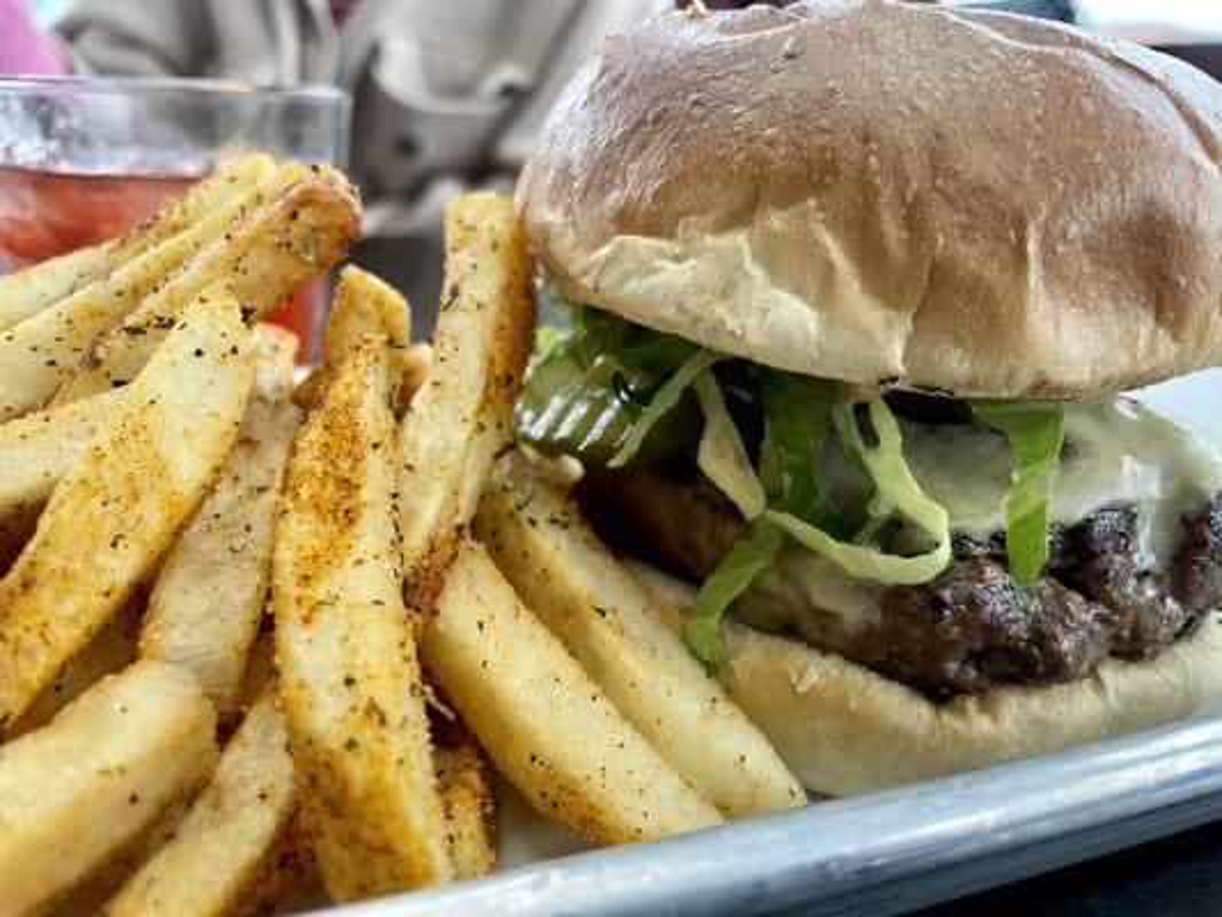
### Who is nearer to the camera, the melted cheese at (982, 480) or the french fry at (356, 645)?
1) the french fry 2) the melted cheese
1

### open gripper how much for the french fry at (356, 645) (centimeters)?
1.8 cm

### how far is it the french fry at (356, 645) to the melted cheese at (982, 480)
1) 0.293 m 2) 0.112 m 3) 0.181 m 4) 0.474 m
2

